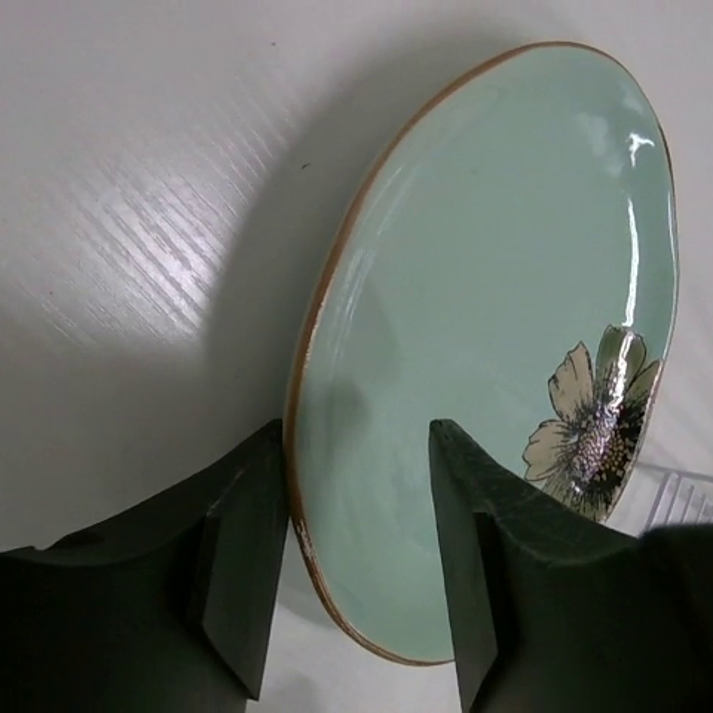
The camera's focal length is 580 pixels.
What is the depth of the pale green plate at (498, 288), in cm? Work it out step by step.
Real size ≈ 18.6 cm
Edge pixels: (395, 660), (568, 45)
Apparent size = √((568 - 395)² + (660 - 45)²) = 639 px
Depth = focal length × real size / apparent size = 580 × 18.6 / 639 = 16.9 cm
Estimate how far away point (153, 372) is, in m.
0.124
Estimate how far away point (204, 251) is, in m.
0.126
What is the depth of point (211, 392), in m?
0.135
